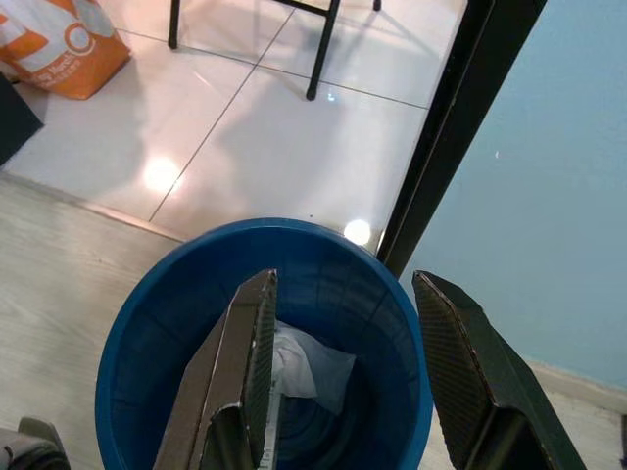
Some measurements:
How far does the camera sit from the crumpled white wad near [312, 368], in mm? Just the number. 559
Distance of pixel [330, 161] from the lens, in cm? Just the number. 81.8
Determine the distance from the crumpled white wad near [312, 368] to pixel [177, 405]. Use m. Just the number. 0.517
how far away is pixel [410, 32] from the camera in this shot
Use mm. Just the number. 1003
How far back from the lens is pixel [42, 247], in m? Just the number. 0.719
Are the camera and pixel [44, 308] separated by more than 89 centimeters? no
